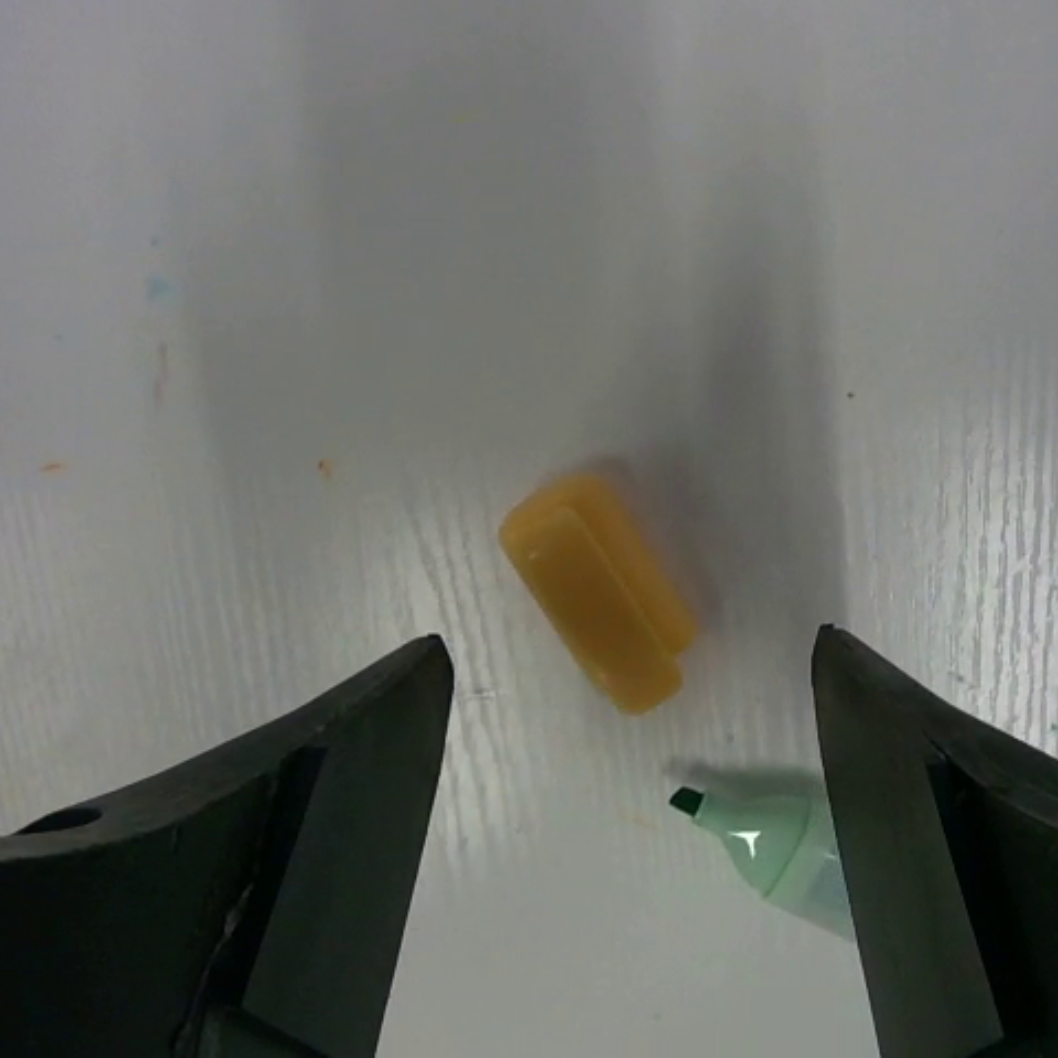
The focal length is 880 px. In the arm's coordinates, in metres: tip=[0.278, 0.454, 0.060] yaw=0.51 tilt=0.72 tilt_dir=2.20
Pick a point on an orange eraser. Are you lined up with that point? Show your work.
Orange eraser: pixel (576, 545)
Going straight down, the gripper lands at: (640, 628)
Offset right in the image ≈ -0.011 m
Offset up in the image ≈ 0.015 m
Image right, in the arm's axes = (cos(yaw), sin(yaw)) = (cos(0.51), sin(0.51)) = (0.873, 0.488)
Image up, in the arm's axes = (-sin(yaw), cos(yaw)) = (-0.488, 0.873)
Move = offset right × image right + offset up × image up = -0.011 × (0.873, 0.488) + 0.015 × (-0.488, 0.873) = (-0.017, 0.008) m
Target = tip + move = (0.278, 0.454) + (-0.017, 0.008) = (0.261, 0.462) m
Distance to move = √((-0.017)² + 0.008²) = 0.019 m
Lined up (within 0.02 m)? 0.019 < 0.02, so yes
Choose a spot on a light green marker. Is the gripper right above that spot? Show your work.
Light green marker: pixel (781, 847)
Going straight down, the gripper lands at: (640, 628)
Offset right in the image ≈ 0.027 m
Offset up in the image ≈ -0.046 m
Image right, in the arm's axes = (cos(yaw), sin(yaw)) = (cos(0.51), sin(0.51)) = (0.873, 0.488)
Image up, in the arm's axes = (-sin(yaw), cos(yaw)) = (-0.488, 0.873)
Move = offset right × image right + offset up × image up = 0.027 × (0.873, 0.488) + (-0.046) × (-0.488, 0.873) = (0.046, -0.027) m
Target = tip + move = (0.278, 0.454) + (0.046, -0.027) = (0.324, 0.427) m
Distance to move = √(0.046² + (-0.027)²) = 0.053 m
Lined up (within 0.02 m)? 0.053 ≥ 0.02, so no
